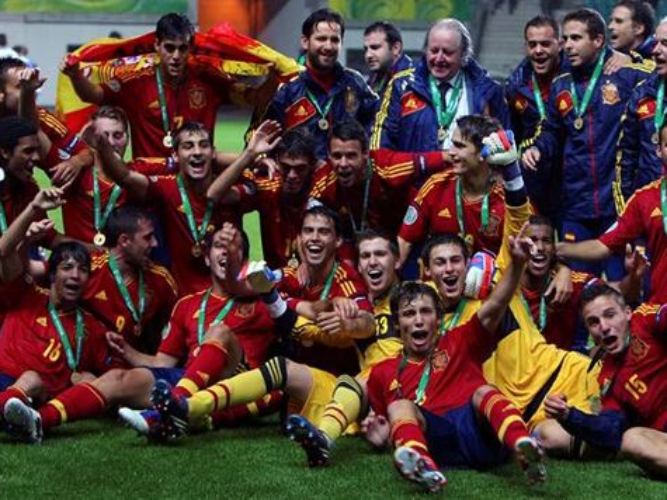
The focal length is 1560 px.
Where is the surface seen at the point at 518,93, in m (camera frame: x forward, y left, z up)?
(8.65, -1.03, 0.87)

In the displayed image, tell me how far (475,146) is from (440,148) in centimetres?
100

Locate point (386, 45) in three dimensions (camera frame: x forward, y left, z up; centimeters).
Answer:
(945, -32, 124)

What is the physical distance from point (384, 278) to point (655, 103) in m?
1.81

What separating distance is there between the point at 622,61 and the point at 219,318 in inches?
107

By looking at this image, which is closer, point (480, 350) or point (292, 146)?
point (480, 350)

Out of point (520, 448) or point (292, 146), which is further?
point (292, 146)

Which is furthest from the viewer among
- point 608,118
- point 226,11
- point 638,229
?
point 226,11

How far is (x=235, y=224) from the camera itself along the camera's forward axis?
8.15 meters

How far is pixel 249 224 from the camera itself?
53.4 feet

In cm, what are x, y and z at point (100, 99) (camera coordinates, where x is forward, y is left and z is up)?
(855, 127, 82)

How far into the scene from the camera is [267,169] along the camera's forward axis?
8.19m

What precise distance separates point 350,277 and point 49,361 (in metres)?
1.46

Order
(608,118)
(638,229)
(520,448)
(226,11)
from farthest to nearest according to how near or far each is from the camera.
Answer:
(226,11), (608,118), (638,229), (520,448)

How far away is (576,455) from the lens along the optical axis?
261 inches

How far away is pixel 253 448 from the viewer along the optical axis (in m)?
6.84

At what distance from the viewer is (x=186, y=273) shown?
26.7ft

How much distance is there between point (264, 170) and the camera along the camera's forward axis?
8.21 metres

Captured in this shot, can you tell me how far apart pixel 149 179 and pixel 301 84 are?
3.65 feet

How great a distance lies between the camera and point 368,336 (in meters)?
7.18

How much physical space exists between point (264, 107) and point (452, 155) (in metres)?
1.63

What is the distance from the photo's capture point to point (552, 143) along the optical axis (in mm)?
8485

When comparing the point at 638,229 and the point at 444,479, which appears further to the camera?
the point at 638,229
